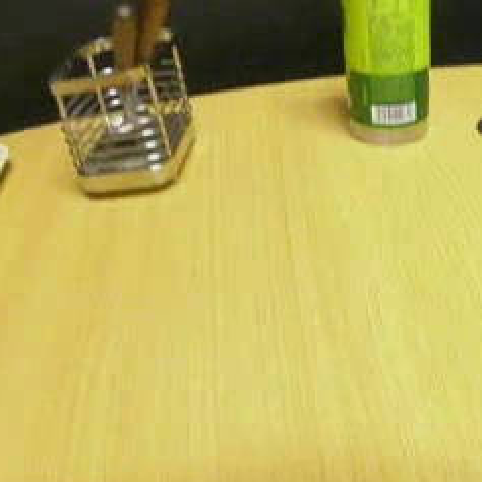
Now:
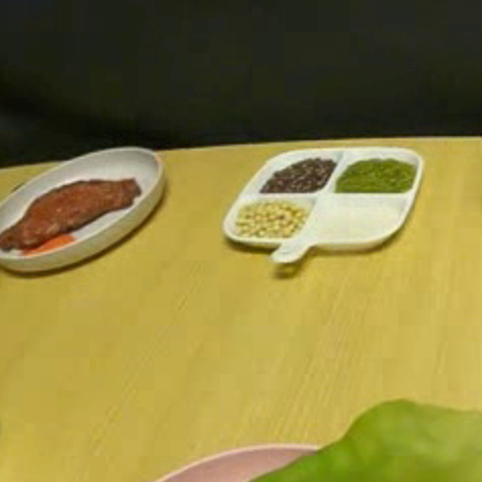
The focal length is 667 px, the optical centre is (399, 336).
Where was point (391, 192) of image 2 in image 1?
out of view
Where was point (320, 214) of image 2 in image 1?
out of view
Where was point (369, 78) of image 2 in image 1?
out of view
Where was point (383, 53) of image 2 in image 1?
out of view
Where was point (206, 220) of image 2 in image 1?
out of view
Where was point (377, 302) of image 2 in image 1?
out of view
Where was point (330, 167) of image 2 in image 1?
out of view
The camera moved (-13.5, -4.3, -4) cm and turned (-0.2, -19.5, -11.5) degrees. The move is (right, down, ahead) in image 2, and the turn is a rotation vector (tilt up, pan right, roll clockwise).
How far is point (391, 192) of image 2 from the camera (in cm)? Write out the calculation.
In image 1: out of view, so can't triangulate
Estimated depth: about 55.4 cm
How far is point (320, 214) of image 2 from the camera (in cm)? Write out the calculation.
In image 1: out of view, so can't triangulate
Estimated depth: about 53.6 cm
